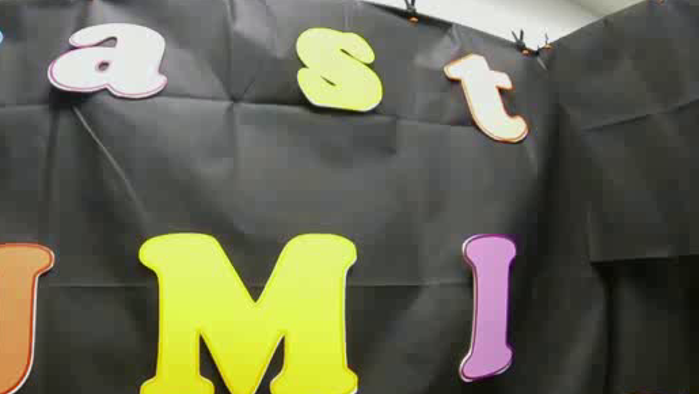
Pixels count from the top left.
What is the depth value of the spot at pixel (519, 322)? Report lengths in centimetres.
Its depth is about 75.6 cm.

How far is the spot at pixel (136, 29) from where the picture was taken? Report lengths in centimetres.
I'd estimate 70.1 cm.

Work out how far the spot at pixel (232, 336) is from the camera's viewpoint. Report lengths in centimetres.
I'd estimate 58.5 cm.

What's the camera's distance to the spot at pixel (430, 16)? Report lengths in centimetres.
The spot at pixel (430, 16) sits about 104.6 cm away.

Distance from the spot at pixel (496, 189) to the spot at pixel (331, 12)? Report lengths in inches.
I'd say 21.0 in.

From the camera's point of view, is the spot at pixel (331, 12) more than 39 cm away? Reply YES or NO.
YES.

